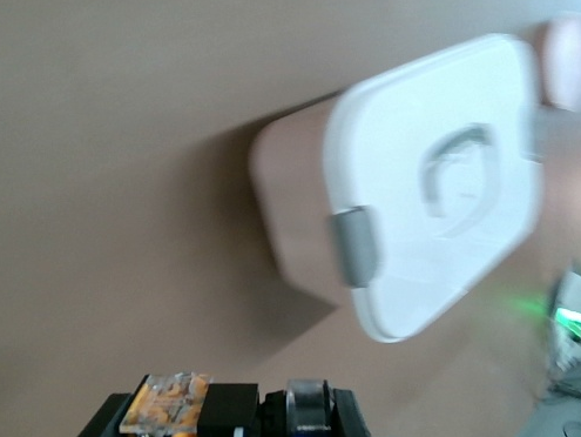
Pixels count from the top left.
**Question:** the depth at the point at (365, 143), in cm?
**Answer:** 36.7 cm

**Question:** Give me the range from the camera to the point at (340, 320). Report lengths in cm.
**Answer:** 59.6 cm

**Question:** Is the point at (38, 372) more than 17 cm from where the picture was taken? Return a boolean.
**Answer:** true

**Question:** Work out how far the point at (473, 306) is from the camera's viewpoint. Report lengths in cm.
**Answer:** 83.2 cm

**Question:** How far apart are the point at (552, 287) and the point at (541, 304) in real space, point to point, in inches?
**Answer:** 2.4 in

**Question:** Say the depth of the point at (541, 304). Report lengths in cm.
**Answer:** 104.0 cm

